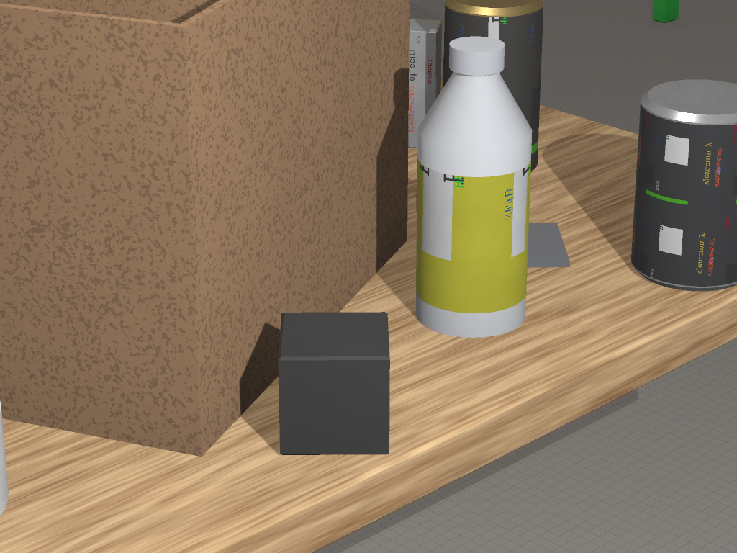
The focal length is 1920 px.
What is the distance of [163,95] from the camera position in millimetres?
881

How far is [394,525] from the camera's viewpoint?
223.5 centimetres

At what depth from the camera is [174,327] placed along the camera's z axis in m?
0.928

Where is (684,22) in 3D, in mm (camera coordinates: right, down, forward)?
(686, -550, 4159)

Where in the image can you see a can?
(687, 186)

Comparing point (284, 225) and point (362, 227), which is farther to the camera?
point (362, 227)

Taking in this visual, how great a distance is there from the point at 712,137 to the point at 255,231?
0.937 feet

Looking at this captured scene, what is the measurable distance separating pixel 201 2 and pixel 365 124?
0.157m

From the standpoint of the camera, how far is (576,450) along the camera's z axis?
2402 mm

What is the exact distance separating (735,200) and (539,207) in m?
0.178

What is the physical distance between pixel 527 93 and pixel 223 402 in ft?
1.333

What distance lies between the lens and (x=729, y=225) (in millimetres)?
1118

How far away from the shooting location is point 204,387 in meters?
0.942

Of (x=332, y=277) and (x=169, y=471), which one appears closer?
(x=169, y=471)

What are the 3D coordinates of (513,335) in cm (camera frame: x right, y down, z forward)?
(8.2, 3.3, 108.0)

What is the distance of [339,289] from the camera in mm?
1104

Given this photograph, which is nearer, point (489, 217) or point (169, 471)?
point (169, 471)

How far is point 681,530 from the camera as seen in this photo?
2.226 meters
